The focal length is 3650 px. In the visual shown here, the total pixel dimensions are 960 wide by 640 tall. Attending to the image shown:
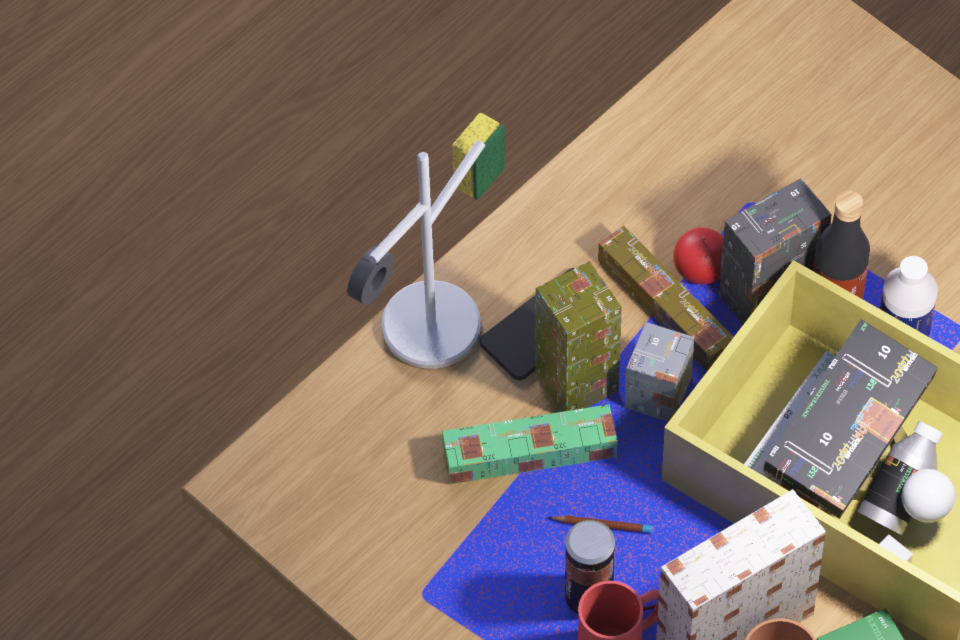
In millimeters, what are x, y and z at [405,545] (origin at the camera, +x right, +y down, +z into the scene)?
(-82, 249, 4038)

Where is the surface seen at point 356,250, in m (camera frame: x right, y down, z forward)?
(-0.169, -0.095, 5.001)

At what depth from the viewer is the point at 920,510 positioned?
393.8 cm

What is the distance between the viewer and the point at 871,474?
4071mm

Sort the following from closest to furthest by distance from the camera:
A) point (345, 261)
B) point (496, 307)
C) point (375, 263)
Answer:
point (375, 263) → point (496, 307) → point (345, 261)

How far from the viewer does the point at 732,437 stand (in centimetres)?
409.8

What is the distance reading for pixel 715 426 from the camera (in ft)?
13.47

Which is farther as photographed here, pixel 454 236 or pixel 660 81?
pixel 454 236

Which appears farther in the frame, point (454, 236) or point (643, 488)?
point (454, 236)

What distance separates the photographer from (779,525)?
3.82 metres

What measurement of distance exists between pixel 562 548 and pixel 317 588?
274 millimetres

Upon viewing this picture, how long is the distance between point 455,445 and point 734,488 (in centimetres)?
31.7

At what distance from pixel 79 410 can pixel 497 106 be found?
741mm

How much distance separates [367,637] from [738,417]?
49.4cm

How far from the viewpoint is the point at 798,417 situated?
12.972ft

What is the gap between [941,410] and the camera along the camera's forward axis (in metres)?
4.11

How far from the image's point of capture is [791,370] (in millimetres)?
4142
